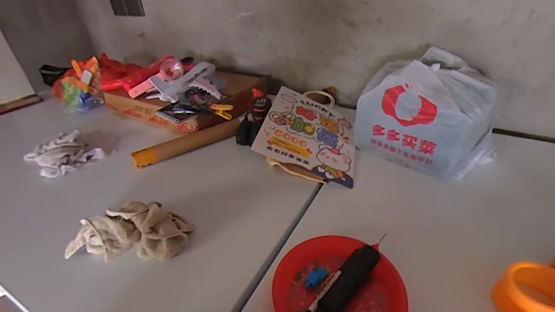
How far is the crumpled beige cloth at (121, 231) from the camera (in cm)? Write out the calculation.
Opposite edges: (78, 232), (193, 230)
Actual size: about 18.2 cm
Size in pixels = sqrt((193 - 78)^2 + (232 - 230)^2) = 115 px
Focal length: about 300 px
Distance = focal length * actual size / size in pixels = 300 * 18.2 / 115 = 47.5 cm
